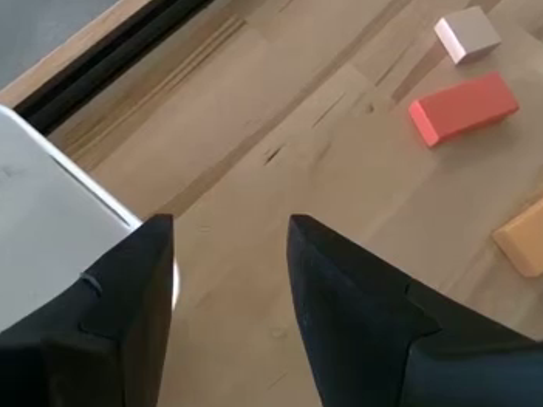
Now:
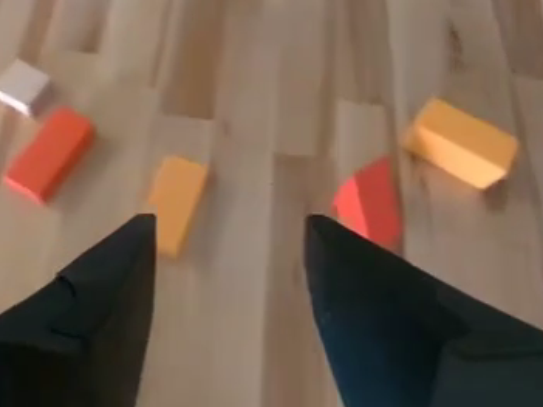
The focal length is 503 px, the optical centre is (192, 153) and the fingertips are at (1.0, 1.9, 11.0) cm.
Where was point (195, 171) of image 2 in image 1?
out of view
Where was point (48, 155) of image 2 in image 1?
[465, 109]
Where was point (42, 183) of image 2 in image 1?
[448, 129]
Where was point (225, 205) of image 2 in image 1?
out of view
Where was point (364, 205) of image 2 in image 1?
out of view
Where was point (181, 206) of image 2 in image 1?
out of view
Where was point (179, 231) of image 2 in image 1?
out of view
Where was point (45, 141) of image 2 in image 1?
[468, 95]
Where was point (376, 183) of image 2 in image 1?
out of view
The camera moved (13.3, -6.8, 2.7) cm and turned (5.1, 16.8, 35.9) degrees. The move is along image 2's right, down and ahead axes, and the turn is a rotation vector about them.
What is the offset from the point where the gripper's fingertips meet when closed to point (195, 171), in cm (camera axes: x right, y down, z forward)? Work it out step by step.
Match in image 1: out of view, so can't triangulate
Estimated depth ≈ 32.3 cm
Right of the camera = (x - centre x) * depth / focal length = (195 - 192) * 32.3 / 503 = 0.2 cm
Down from the camera = (y - centre y) * depth / focal length = (171 - 153) * 32.3 / 503 = 1.2 cm
Offset = (right, down, depth) - fingertips = (0.2, 1.2, 32.3) - (1.0, 1.9, 11.0) = (-0.8, -0.7, 21.3) cm
Between the fingers? no
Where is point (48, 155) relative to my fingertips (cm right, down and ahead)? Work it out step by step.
Match in image 1: (465, 109)
Lens distortion: small
Without the rotation = (465, 109) rotated by (-5.1, -16.8, -35.9) degrees = (248, 60)
Shift in x = 248 - 48 = 200 px
Pixels from centre = 248 - 192 = 56 px
Depth = (focal length * move right - pixels from centre * move ahead) / shift = (503 * 13.3 - 56 * 2.7) / 200 = (6689.9 - 151.2) / 200 = 6538.7 / 200 = 32.7 cm
Right of the camera = (x - centre x) * depth / focal length = (48 - 192) * 32.7 / 503 = -9.4 cm
Down from the camera = (y - centre y) * depth / focal length = (155 - 153) * 32.7 / 503 = 0.1 cm
Offset = (right, down, depth) - fingertips = (-9.4, 0.1, 32.7) - (1.0, 1.9, 11.0) = (-10.4, -1.8, 21.7) cm
Between the fingers? no
